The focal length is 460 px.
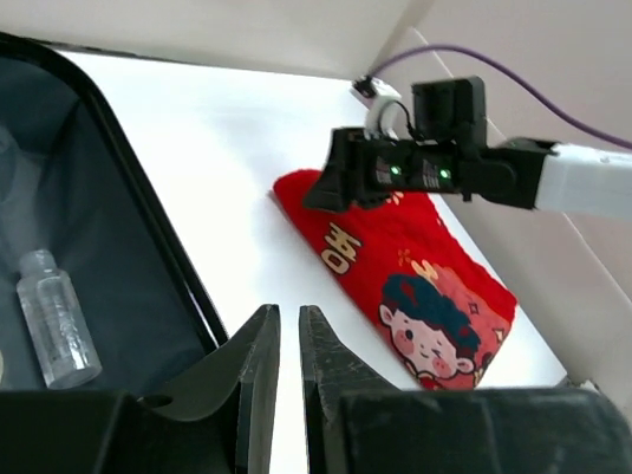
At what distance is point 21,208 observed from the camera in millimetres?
426

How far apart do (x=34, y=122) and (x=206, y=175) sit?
20.6 centimetres

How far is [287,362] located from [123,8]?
1.671ft

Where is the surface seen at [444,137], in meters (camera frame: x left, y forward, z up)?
(-0.132, 0.483, 0.101)

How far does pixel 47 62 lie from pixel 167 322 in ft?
0.86

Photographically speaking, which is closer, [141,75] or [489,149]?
[489,149]

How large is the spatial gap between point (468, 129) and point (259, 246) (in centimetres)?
27.5

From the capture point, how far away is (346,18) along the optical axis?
857mm

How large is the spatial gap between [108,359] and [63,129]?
228 millimetres

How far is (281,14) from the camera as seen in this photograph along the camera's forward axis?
2.537ft

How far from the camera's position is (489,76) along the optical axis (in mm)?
856

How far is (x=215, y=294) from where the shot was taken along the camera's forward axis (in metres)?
0.50

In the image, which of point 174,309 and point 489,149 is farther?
point 489,149

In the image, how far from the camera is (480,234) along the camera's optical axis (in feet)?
2.97

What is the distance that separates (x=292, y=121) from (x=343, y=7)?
0.762 feet

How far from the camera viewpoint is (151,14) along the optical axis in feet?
2.13

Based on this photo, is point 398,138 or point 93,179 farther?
point 398,138

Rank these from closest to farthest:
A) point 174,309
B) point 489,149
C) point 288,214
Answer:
1. point 174,309
2. point 489,149
3. point 288,214

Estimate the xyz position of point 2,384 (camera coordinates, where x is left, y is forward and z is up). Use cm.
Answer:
(23.6, 33.4, -11.1)

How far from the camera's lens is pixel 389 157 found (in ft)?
1.73

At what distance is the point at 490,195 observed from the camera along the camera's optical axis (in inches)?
18.14

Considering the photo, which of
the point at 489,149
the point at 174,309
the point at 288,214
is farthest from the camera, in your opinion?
the point at 288,214

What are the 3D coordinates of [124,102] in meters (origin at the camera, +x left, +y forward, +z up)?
(0.246, 0.595, 0.173)
